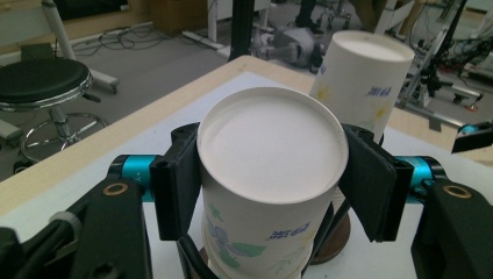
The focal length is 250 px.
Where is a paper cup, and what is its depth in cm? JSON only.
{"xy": [363, 70], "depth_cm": 15.4}
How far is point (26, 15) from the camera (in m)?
1.372
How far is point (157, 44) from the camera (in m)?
2.199
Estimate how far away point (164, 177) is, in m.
0.073
